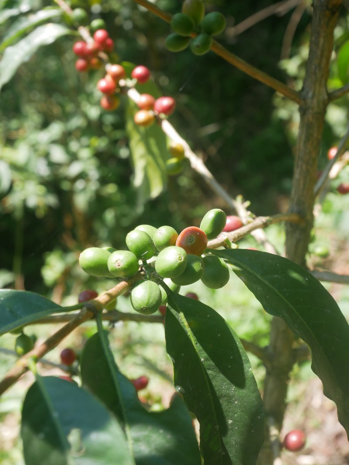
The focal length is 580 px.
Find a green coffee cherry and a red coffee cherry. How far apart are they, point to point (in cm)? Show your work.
Green coffee cherry: at (146, 297), depth ≈ 24.5 cm
Red coffee cherry: at (192, 240), depth ≈ 26.2 cm
Offset in the image plane ≈ 3.1 cm
Depth offset = 26.2 - 24.5 = 1.7 cm
Distance = √(offset in the image plane² + depth offset²) = √(3.1² + 1.7²) = 3.5 cm
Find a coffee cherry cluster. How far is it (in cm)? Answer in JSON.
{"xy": [162, 260], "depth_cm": 24.7}
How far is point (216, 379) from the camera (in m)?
0.256
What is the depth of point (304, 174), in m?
0.329
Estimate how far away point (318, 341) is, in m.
0.264
